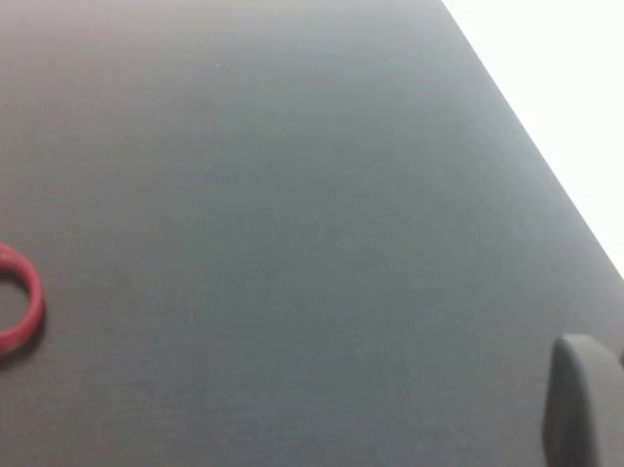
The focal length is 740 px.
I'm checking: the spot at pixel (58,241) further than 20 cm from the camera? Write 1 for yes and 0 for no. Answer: 1
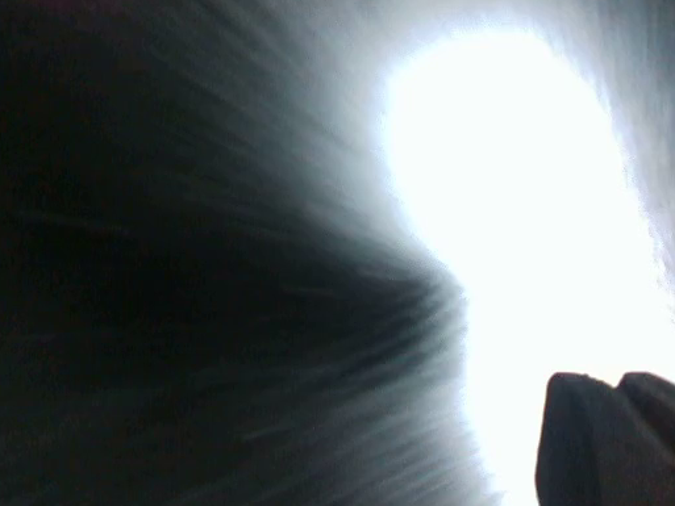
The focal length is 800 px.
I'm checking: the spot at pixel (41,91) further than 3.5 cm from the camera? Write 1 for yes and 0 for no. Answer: 1
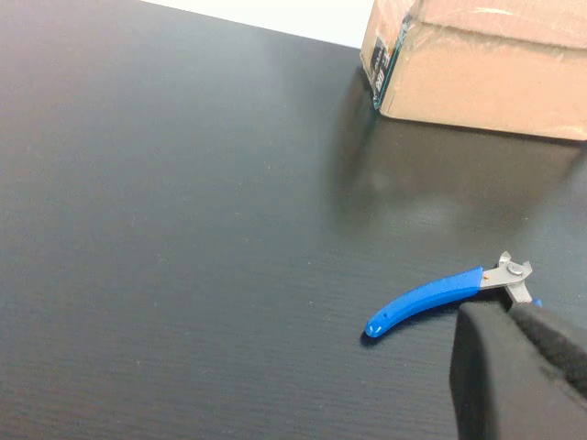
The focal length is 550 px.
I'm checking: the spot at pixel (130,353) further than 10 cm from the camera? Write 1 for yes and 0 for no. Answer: 1
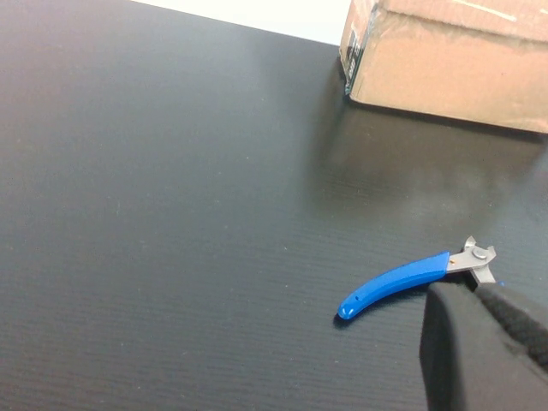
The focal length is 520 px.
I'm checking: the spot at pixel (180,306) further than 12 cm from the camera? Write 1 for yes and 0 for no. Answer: 1
